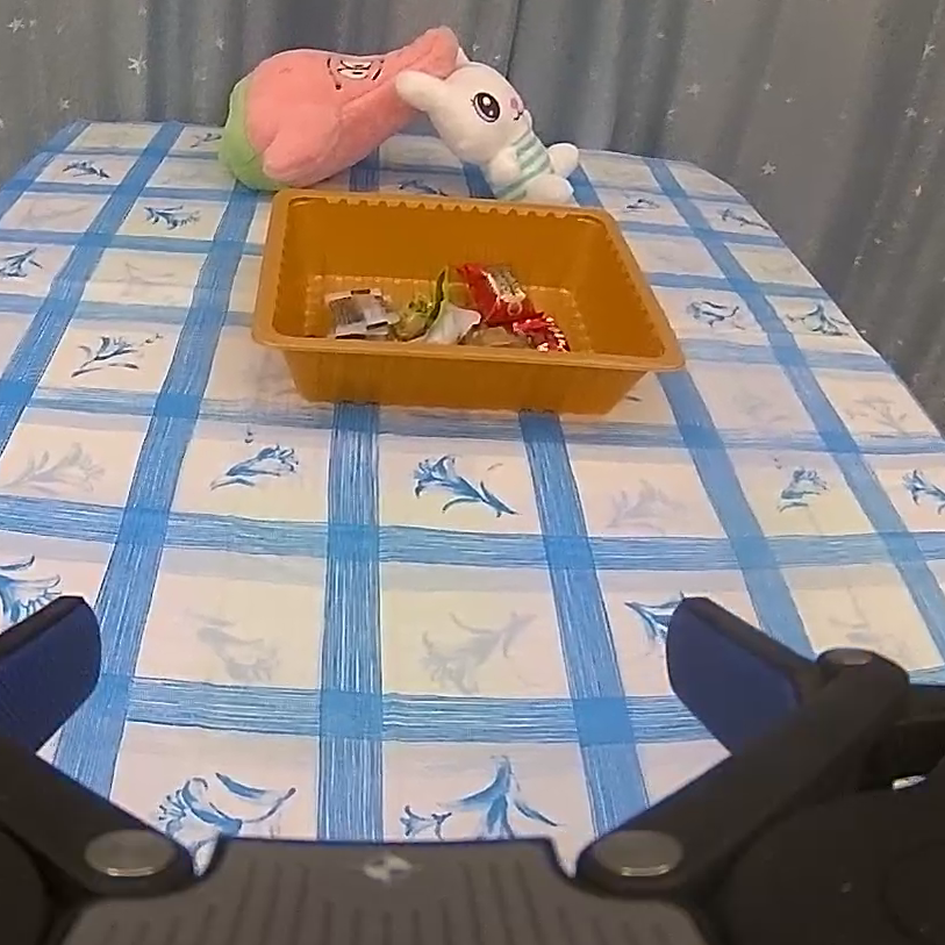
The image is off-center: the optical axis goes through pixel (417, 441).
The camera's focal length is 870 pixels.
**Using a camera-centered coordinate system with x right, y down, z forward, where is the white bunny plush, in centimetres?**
[8.1, -25.1, 74.1]

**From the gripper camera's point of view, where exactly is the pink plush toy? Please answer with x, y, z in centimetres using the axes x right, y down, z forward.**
[-6.9, -24.8, 74.7]

